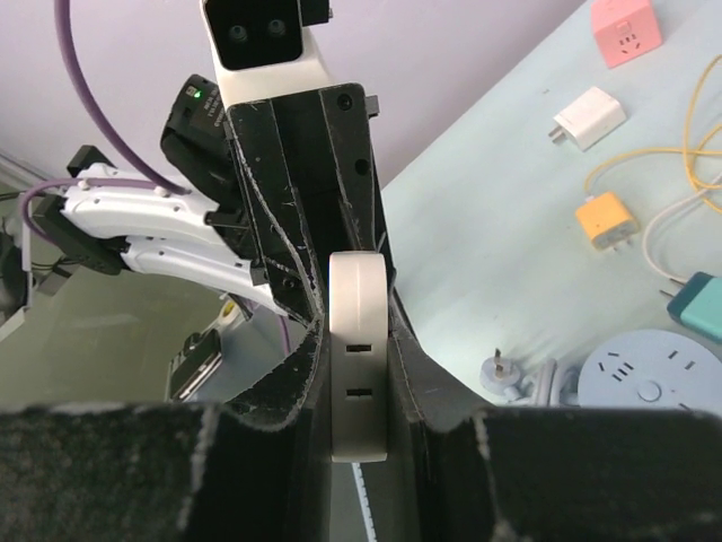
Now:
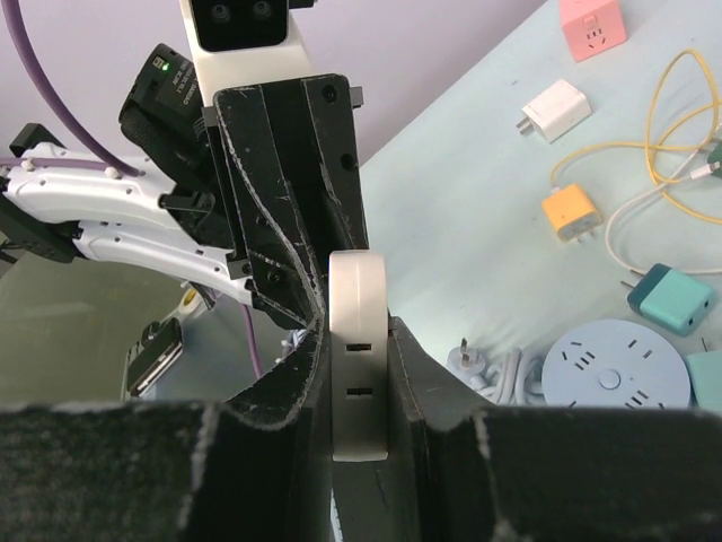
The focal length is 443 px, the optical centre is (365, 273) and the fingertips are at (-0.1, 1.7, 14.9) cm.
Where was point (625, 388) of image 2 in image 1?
[666, 401]
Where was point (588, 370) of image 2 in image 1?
[626, 382]
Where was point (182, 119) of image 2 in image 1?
[214, 140]
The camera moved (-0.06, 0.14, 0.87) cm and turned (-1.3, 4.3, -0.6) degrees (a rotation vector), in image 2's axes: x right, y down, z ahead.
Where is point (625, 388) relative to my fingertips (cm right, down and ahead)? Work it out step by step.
Same point in image 1: (666, 401)
Lens distortion: small
Corrected for the turn = (666, 401) rotated by (1.3, -4.3, 0.6) degrees = (617, 387)
Disparity in x = 617 - 625 = -8 px, too small to triangulate
Depth by eye ≈ 32.3 cm
Right of the camera ≈ 19.2 cm
Down from the camera ≈ 8.5 cm
Offset = (right, down, depth) - fingertips = (19.2, 8.5, 32.3) - (-0.1, 1.7, 14.9) = (19.3, 6.8, 17.4) cm
Is that point where the fingertips would close? no
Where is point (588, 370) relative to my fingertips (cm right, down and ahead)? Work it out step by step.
Same point in image 1: (626, 382)
Lens distortion: small
Corrected for the turn = (626, 382) rotated by (1.3, -4.3, 0.6) degrees = (581, 370)
Disparity in x = 581 - 588 = -7 px, too small to triangulate
Depth by eye ≈ 34.4 cm
Right of the camera ≈ 17.5 cm
Down from the camera ≈ 7.6 cm
Offset = (right, down, depth) - fingertips = (17.5, 7.6, 34.4) - (-0.1, 1.7, 14.9) = (17.6, 5.9, 19.5) cm
Is that point where the fingertips would close? no
